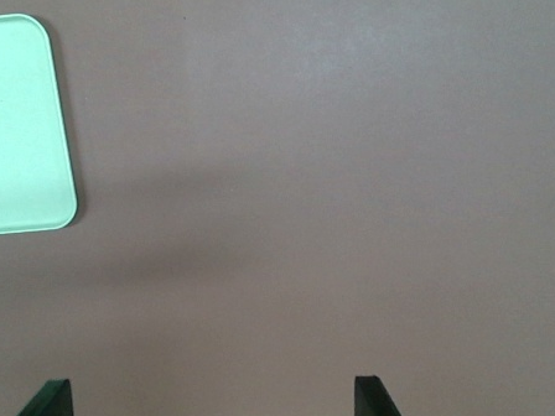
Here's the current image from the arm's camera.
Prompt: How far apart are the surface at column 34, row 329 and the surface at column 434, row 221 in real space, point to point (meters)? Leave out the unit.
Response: 0.559

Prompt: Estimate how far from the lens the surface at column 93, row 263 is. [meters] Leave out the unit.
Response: 0.623

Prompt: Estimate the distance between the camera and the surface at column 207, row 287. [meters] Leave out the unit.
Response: 0.638

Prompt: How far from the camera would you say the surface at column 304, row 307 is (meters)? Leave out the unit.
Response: 0.649

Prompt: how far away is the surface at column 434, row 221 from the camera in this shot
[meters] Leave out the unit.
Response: 0.630

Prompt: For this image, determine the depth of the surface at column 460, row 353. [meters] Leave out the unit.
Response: 0.673

